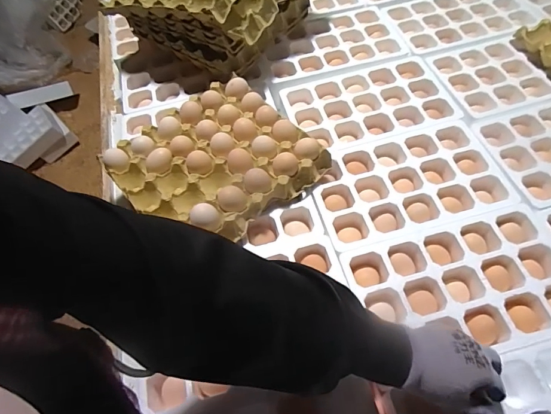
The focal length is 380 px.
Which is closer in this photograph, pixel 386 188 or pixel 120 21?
pixel 386 188

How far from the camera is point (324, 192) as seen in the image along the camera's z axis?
63.1 cm

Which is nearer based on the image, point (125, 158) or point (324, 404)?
point (324, 404)

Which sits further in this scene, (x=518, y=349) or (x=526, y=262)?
(x=526, y=262)

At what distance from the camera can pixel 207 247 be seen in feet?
1.052

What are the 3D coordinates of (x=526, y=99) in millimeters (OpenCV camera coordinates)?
(462, -197, 697)

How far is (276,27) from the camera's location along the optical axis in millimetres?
831

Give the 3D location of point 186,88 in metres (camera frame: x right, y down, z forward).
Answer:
(-0.191, -0.252, 0.811)

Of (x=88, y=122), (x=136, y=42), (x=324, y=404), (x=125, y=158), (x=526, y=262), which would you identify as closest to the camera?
(x=324, y=404)

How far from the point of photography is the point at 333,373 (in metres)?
0.354

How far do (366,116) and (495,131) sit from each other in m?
0.228

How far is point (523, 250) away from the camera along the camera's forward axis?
22.19 inches

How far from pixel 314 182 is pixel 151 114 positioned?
37.6 centimetres

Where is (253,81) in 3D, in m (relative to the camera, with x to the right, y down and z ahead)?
(-0.046, -0.257, 0.778)

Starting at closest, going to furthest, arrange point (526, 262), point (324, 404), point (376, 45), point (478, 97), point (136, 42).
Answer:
point (324, 404)
point (526, 262)
point (478, 97)
point (376, 45)
point (136, 42)

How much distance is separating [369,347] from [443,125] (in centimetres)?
48.4

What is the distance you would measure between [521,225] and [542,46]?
398 mm

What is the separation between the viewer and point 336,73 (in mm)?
782

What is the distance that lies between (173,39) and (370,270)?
2.012ft

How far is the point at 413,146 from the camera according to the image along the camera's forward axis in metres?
0.673

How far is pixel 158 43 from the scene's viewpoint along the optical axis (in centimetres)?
84.8

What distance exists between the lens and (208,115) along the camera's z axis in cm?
69.1

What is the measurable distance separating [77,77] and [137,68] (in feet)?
6.302
